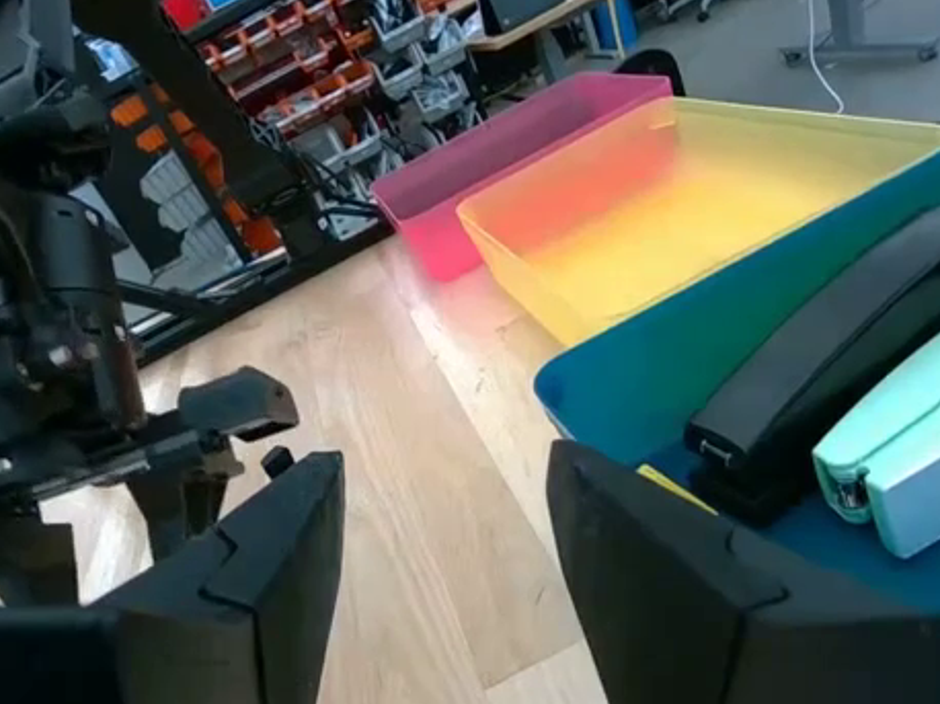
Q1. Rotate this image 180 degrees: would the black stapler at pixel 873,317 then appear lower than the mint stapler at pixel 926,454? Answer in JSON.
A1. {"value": "yes"}

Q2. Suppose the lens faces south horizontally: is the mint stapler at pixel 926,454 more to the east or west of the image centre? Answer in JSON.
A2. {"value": "west"}

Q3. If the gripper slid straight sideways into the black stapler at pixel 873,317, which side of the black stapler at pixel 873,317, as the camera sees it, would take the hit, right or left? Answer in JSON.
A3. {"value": "left"}

